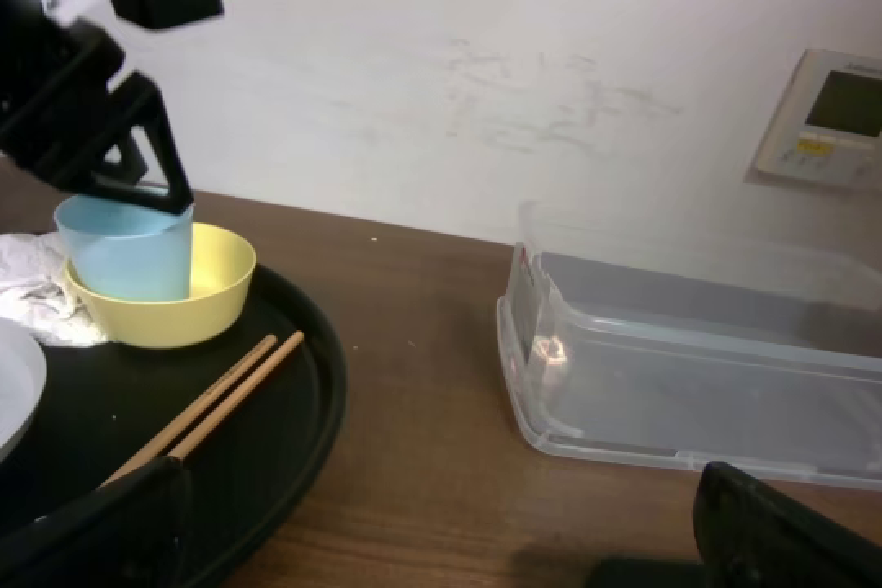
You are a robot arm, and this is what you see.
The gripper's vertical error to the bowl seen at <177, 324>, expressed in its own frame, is 9 cm down.
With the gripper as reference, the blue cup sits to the left.
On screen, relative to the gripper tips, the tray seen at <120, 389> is higher.
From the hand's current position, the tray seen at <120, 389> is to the left.
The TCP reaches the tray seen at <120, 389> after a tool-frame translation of 20 cm left, 12 cm down and 20 cm forward.
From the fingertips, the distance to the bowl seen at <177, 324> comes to 30 cm.
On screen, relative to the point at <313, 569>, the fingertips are higher.
